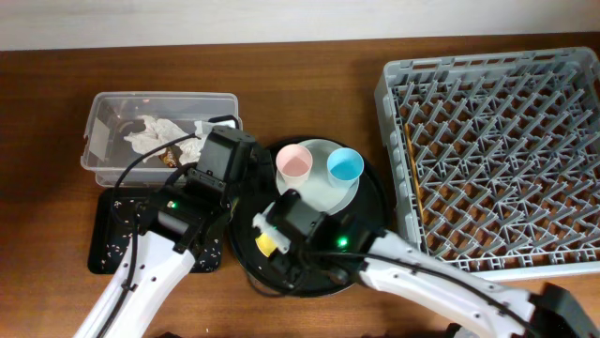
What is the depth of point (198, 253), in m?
0.491
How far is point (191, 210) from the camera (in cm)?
47.4
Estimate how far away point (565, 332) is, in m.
0.446
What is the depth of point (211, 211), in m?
0.477
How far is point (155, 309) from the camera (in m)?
0.454
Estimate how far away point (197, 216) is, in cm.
47.1
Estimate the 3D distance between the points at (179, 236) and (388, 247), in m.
0.242
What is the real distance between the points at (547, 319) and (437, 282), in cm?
12.5
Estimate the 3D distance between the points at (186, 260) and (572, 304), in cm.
39.3
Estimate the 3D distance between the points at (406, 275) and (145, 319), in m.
0.285
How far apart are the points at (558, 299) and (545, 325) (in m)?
0.067
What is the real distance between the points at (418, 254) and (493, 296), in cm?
8.9
